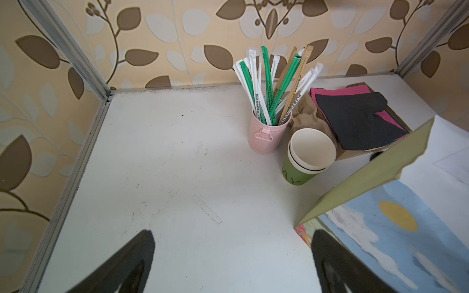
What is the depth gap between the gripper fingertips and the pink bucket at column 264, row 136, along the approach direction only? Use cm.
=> 30.6 cm
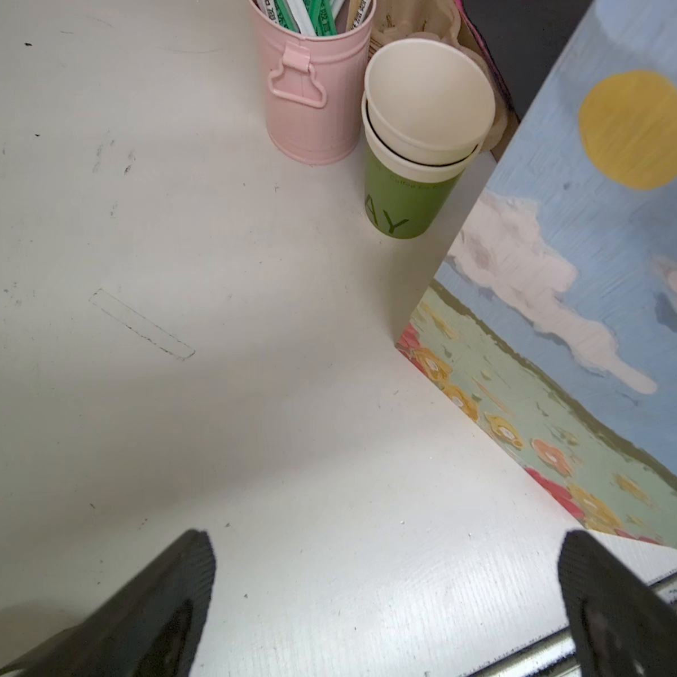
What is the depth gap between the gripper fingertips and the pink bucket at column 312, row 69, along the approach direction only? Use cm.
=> 26.9 cm
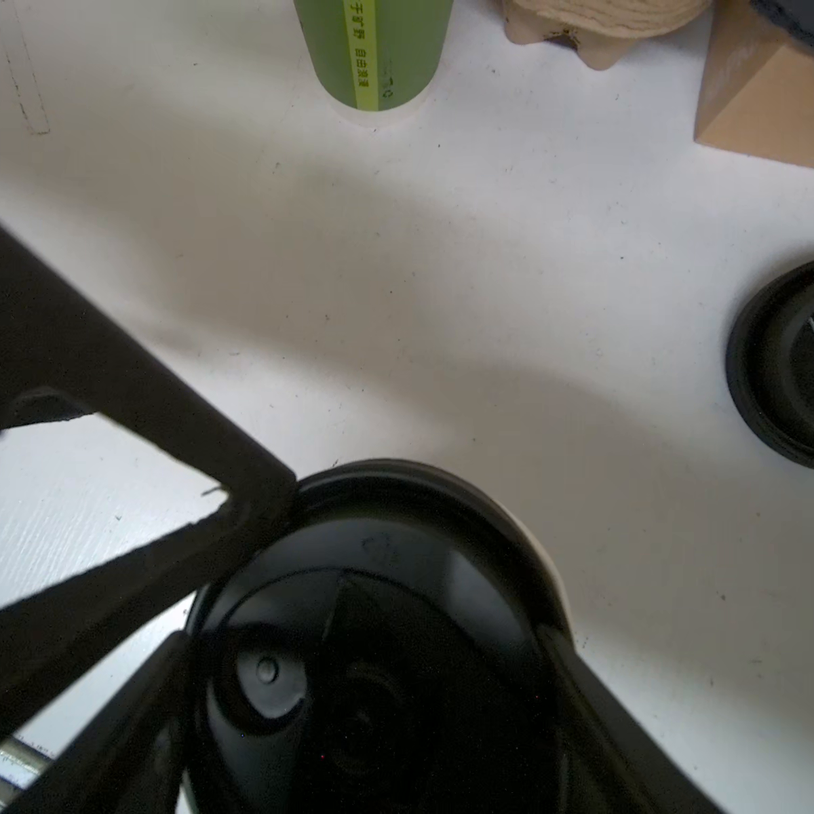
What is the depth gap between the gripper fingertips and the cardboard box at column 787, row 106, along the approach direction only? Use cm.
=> 16.5 cm
